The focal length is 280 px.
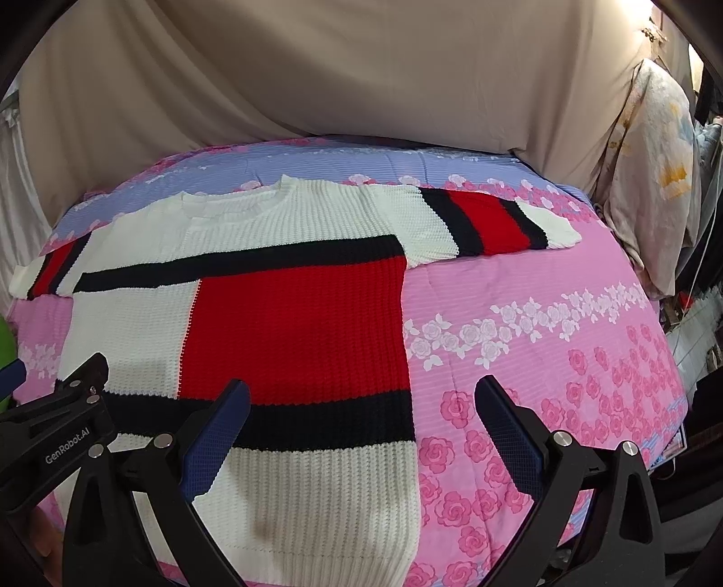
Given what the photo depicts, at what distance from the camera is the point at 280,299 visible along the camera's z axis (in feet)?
0.992

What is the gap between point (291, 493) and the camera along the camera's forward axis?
0.191 meters

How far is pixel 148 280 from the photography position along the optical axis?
30.2 cm

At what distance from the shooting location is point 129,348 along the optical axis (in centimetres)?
24.3

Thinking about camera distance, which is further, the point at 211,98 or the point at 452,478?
the point at 211,98

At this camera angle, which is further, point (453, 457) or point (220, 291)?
point (220, 291)

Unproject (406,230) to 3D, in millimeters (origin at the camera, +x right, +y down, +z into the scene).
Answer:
(64, -104, 382)

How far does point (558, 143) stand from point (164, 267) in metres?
0.843

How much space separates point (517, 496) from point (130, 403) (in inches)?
15.99

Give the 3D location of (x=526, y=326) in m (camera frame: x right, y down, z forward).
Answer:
(0.213, 0.029, 0.315)

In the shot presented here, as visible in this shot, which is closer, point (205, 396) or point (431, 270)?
point (205, 396)

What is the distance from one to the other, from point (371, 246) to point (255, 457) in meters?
0.278

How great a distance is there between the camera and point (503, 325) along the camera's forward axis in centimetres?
31.3

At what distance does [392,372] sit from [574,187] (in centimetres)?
75.9

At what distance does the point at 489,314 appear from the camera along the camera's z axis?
1.052 ft

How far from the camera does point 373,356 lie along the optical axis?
27.0 centimetres

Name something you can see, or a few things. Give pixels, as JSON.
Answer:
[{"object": "pale pillow", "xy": [651, 172]}]

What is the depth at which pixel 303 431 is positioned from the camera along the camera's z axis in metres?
0.224
